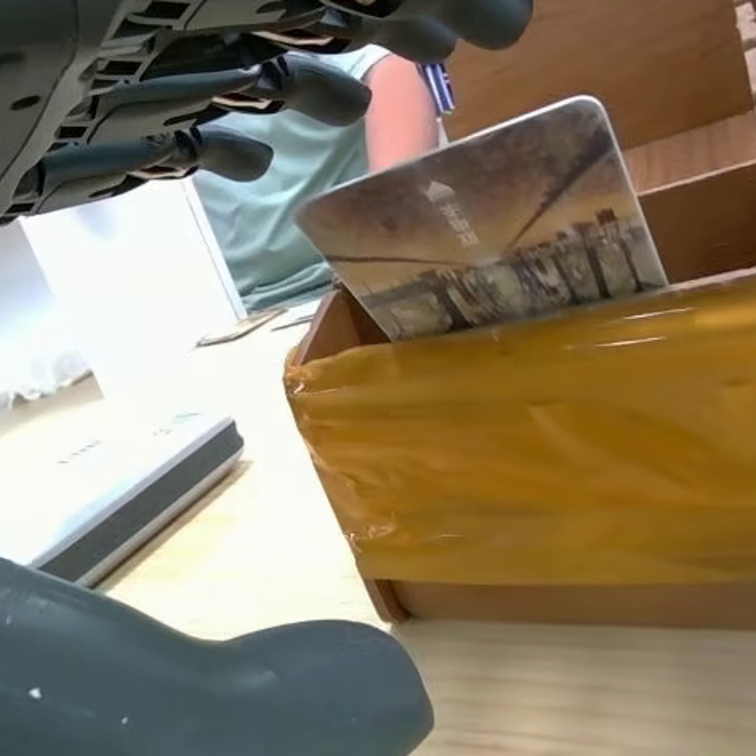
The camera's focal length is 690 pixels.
Please tell me how long the room key is. No need to be exact. Answer: 5 centimeters.
Find the depth of the room key. No need to be exact. Answer: It's 11 centimeters away.
